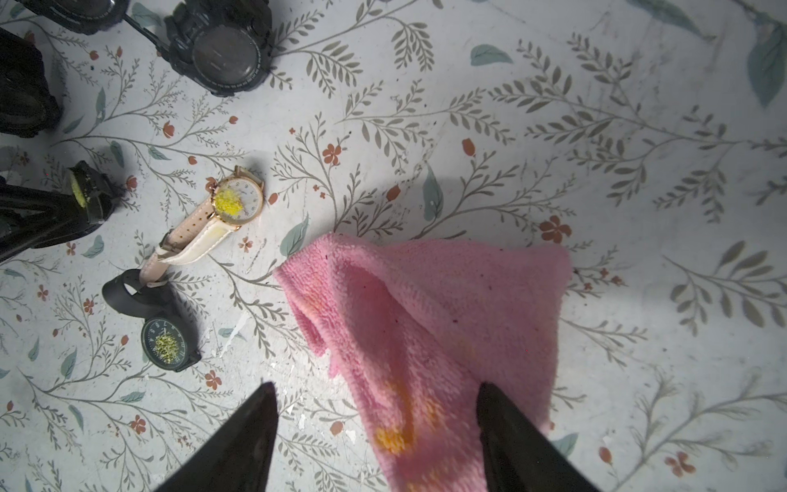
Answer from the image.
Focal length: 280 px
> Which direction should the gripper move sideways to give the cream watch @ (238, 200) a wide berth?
right
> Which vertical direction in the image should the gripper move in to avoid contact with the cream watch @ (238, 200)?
down
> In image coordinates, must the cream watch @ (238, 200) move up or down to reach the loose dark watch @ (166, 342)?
down
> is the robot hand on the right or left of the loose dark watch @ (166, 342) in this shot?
right
